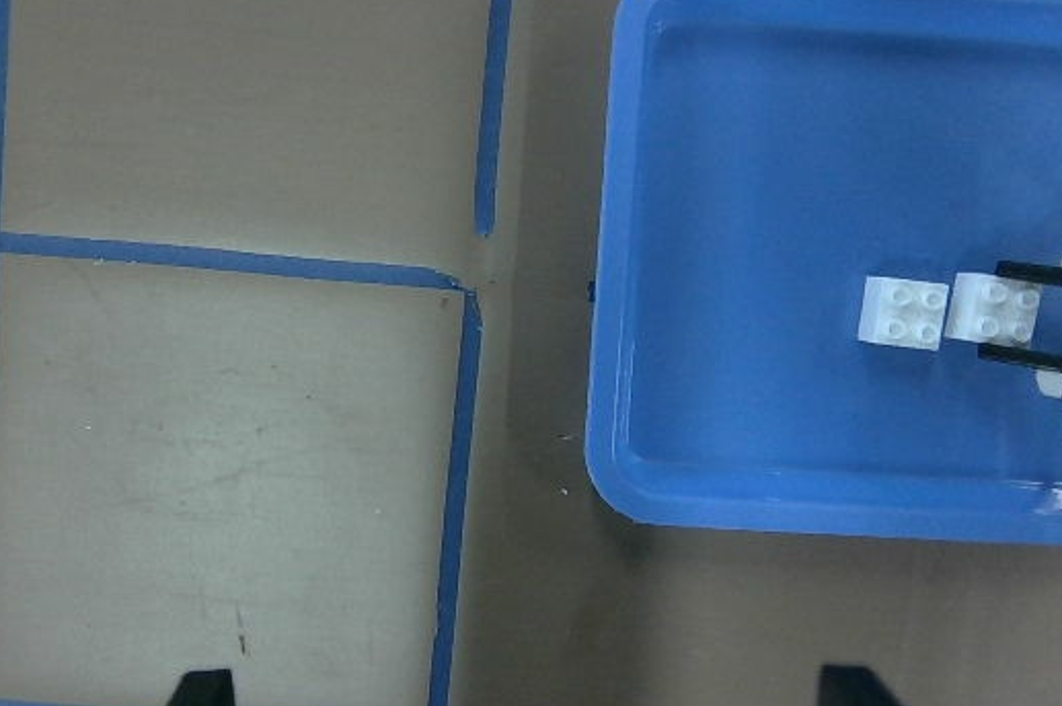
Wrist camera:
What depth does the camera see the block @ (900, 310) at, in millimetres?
~455 mm.
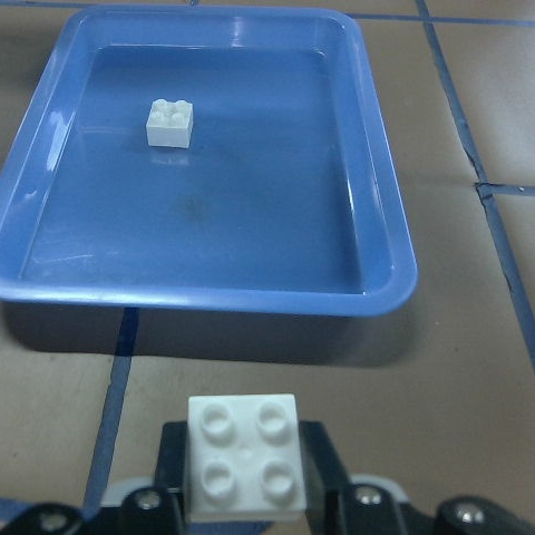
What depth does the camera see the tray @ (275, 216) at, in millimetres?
~364 mm.
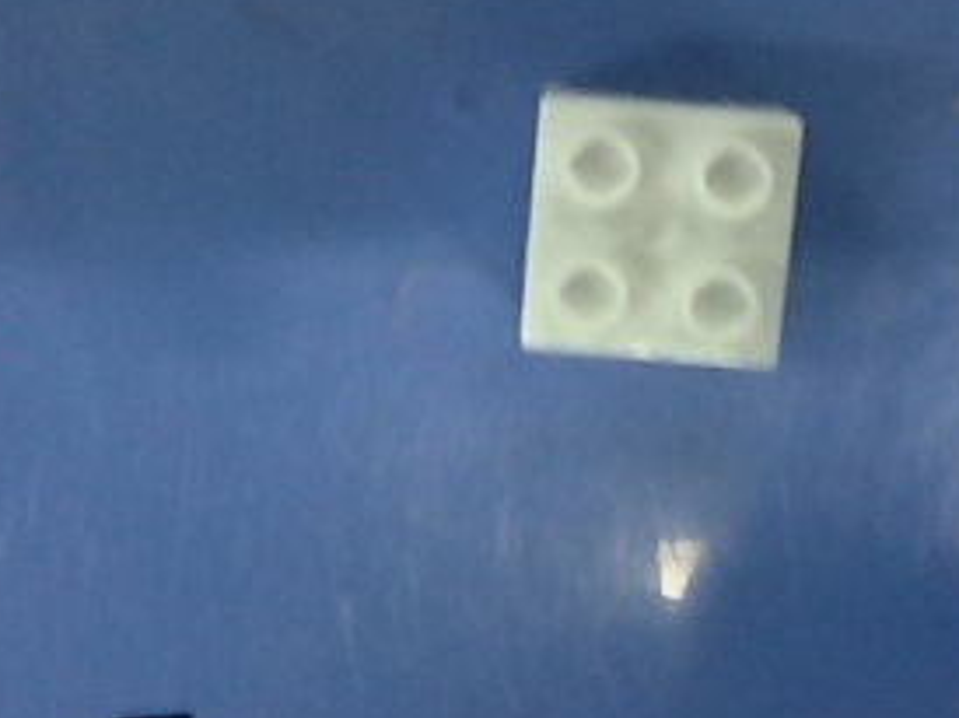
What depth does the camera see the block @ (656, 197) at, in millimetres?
~202 mm.
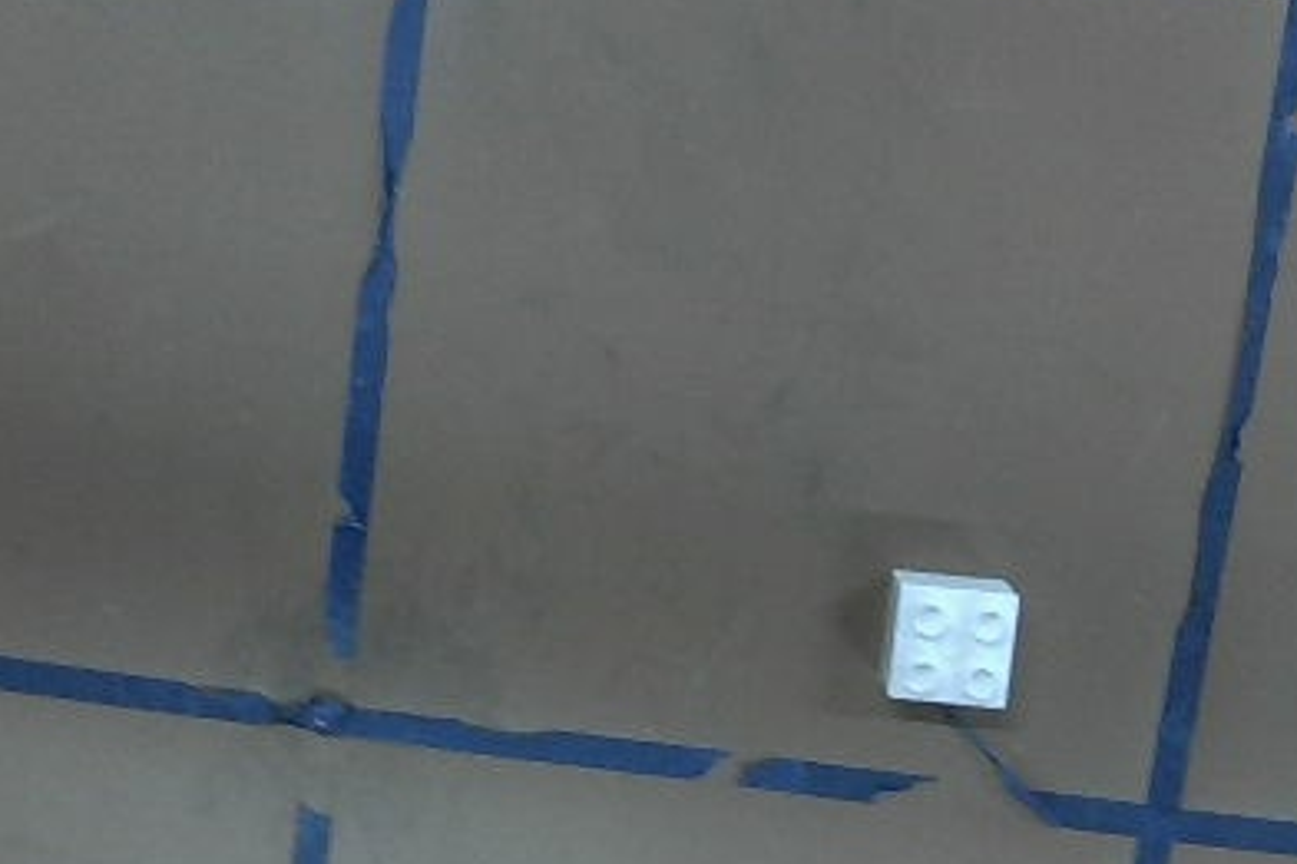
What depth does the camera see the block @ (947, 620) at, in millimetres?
~408 mm.
